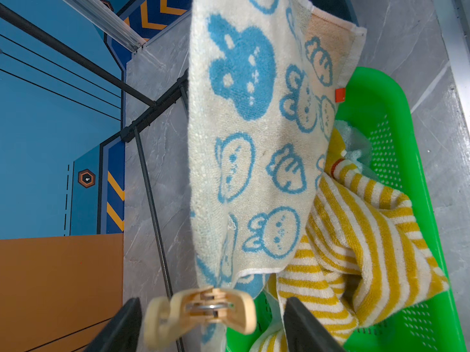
Question: Operator check: the yellow-striped towel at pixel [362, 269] left or right of TCP?
Answer: Right.

Question: If the gripper moves 6 centimetres in the direction it points, is it still short of the yellow-striped towel, or not? (Y/N)
Answer: Y.

